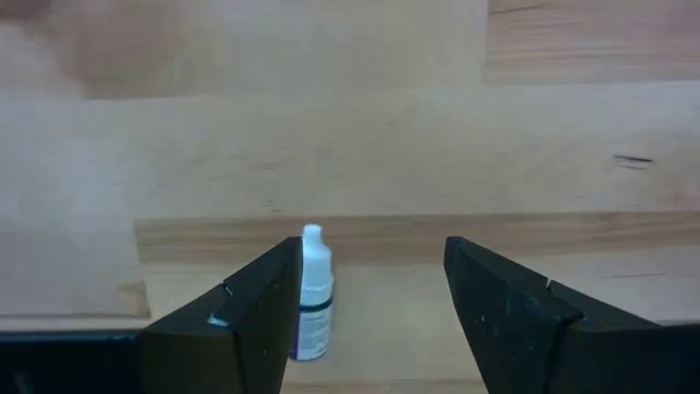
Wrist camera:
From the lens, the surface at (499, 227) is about 4.8 inches away.
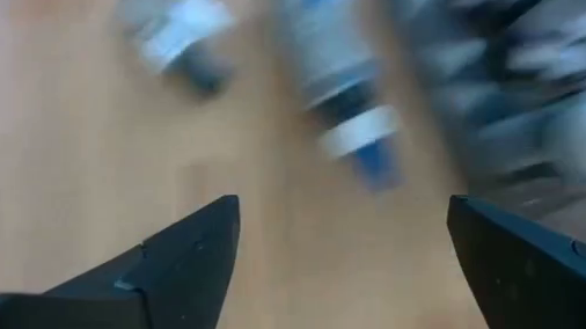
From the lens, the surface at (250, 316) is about 7.7 inches away.
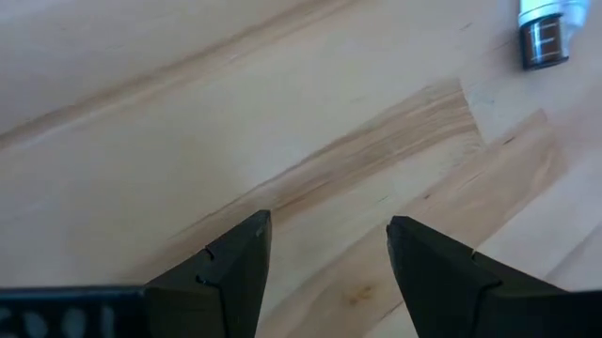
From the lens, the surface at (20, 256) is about 3.9 inches away.
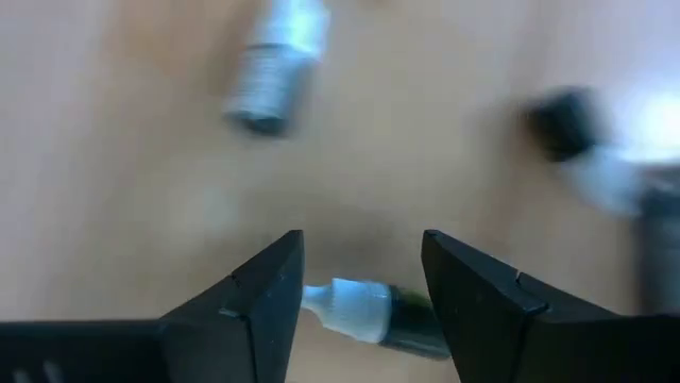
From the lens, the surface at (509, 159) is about 5.0 inches away.
